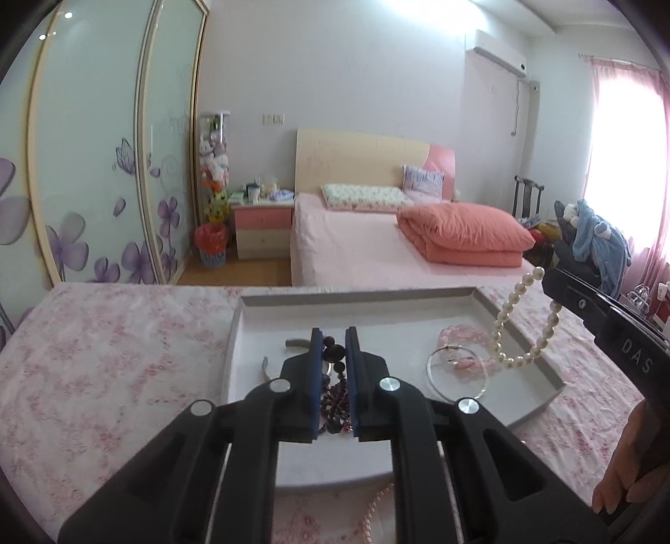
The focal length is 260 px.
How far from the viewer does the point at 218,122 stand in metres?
1.56

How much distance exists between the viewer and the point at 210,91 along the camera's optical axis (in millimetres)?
1536

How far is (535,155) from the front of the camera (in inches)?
80.20

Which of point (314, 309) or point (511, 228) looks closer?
point (314, 309)

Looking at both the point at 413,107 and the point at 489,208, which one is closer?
the point at 489,208

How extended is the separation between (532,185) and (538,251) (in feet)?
2.30

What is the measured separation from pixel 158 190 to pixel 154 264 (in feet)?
1.51

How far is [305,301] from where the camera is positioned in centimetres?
29.6

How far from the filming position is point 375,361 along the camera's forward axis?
9.3cm

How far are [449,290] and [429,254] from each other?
35.85 inches

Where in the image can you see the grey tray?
(540, 402)

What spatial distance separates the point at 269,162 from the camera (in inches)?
76.84

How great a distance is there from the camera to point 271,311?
287mm

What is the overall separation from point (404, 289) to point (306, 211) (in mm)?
1448

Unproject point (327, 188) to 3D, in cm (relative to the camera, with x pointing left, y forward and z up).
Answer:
(5.3, 189.6, 64.7)

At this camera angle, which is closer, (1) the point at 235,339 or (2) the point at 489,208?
(1) the point at 235,339

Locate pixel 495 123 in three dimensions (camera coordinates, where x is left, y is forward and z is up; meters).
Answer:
(-1.738, 2.014, 1.615)

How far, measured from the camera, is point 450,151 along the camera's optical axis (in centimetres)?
207.7
